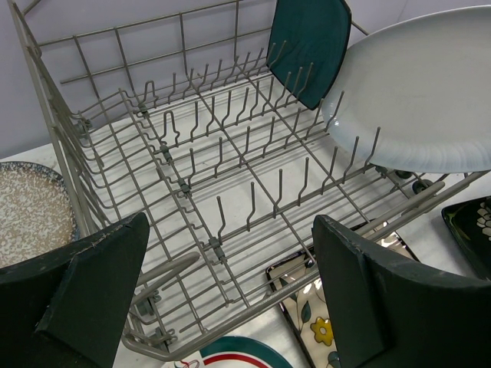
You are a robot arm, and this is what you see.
> Which way should someone move the plate at column 415, row 80 so it appears centred left-to-right in the photo, with the camera unchanged?
A) right
B) left
B
> Which way must the rack at column 215, row 151 move to reach the plate at column 415, row 80, left or right?
A) right
B) left
A
> Vertically in the image, from the rack at column 215, row 151 to the plate at column 415, row 80: up or down?
A) down
B) up
B
